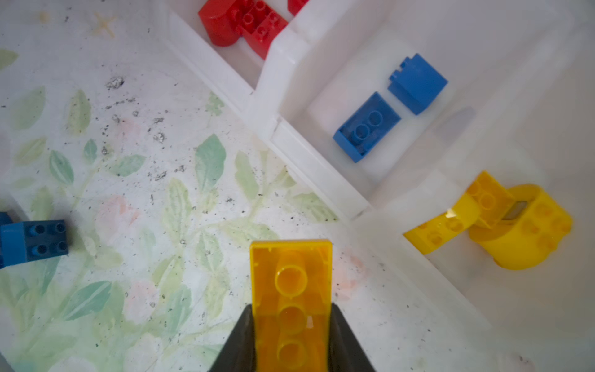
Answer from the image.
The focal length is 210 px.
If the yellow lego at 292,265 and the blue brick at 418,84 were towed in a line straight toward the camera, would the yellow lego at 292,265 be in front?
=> yes
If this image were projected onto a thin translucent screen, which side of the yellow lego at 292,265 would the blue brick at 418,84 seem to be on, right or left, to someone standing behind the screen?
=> left
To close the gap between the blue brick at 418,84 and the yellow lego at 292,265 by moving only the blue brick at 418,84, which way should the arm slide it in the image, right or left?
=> left
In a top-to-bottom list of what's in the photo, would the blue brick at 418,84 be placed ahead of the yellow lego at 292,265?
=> yes
